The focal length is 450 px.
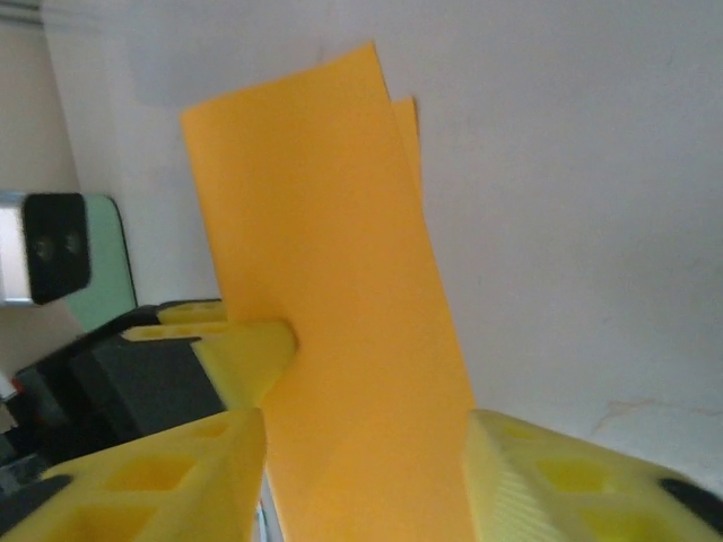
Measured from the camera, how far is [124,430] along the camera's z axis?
15.8 cm

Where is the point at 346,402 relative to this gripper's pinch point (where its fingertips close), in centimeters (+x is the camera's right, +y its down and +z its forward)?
(-0.7, 2.0, 8.8)

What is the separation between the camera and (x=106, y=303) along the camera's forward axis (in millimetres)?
487

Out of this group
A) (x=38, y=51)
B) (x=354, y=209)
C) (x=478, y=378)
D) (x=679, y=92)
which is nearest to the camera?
(x=679, y=92)

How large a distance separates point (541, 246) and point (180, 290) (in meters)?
0.328

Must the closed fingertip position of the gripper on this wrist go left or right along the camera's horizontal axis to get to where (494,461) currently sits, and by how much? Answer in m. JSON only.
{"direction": "right", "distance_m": 0.021}

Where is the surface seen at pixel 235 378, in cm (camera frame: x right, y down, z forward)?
(-4.4, 3.8, 15.7)

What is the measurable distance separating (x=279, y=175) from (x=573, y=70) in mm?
111

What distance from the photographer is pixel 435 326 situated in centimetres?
16.0

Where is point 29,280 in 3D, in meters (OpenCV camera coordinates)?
(-0.121, 0.003, 0.162)

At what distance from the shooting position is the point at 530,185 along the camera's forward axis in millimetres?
123

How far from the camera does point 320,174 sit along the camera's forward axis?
17.5 cm

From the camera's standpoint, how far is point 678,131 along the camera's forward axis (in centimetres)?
9.6

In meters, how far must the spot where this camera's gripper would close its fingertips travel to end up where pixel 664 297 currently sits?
0.076

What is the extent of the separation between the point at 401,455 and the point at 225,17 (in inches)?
9.18

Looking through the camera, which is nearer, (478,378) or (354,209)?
(478,378)

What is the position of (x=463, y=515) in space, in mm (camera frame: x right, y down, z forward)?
(39, 91, 164)

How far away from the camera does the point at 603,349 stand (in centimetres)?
11.7

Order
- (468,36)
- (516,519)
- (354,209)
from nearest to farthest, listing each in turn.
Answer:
(516,519)
(468,36)
(354,209)

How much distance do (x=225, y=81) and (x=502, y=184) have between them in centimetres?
18.3

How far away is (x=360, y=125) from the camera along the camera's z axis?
16.6cm

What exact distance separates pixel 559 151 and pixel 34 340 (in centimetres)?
21.2

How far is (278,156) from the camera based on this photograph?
179mm

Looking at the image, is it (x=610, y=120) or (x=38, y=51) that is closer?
(x=610, y=120)

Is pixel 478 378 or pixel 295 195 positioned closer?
pixel 478 378

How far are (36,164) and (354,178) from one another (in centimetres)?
69.0

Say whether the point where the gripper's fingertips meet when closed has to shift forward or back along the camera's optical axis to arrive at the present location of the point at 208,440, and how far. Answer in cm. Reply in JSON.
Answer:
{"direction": "back", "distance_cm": 1.9}
